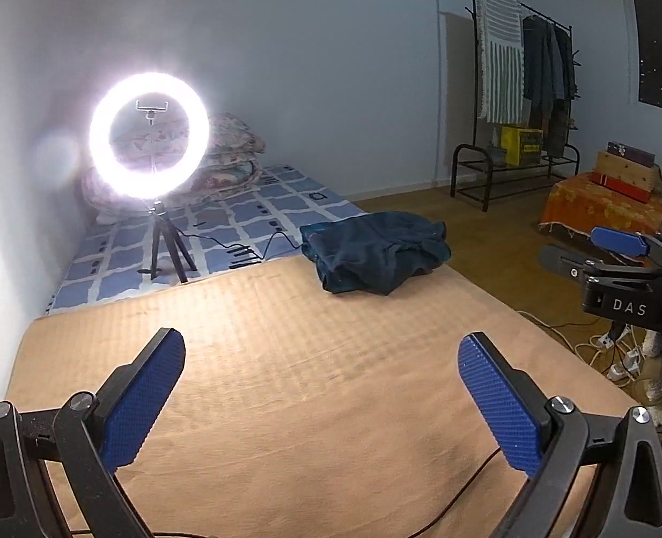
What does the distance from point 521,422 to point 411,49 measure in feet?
8.191

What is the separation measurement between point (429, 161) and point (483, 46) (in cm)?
103.2

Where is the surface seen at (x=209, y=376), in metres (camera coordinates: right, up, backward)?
(-0.190, -0.173, -0.480)

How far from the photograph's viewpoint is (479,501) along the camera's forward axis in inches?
11.46

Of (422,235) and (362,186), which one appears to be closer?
(422,235)

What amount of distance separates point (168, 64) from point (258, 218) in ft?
3.292

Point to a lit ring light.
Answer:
(149, 136)

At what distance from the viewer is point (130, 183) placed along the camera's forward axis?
0.551 m

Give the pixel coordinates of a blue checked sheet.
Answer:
[264, 216]

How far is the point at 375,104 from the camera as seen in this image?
1.995 meters

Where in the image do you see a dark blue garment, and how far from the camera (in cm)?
(374,251), 68.7 cm

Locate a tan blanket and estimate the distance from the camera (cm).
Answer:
(317, 356), 52.2 cm

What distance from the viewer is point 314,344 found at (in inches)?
21.42

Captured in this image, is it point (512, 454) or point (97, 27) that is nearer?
point (512, 454)

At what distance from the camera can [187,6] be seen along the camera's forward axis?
1.122 metres

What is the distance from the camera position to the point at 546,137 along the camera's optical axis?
2.281m

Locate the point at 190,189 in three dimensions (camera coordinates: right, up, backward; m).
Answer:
(-0.507, 0.283, -1.094)

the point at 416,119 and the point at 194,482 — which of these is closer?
the point at 194,482

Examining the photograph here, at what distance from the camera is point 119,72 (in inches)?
43.89

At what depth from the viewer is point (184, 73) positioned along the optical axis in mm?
1299

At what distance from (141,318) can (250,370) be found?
281 mm
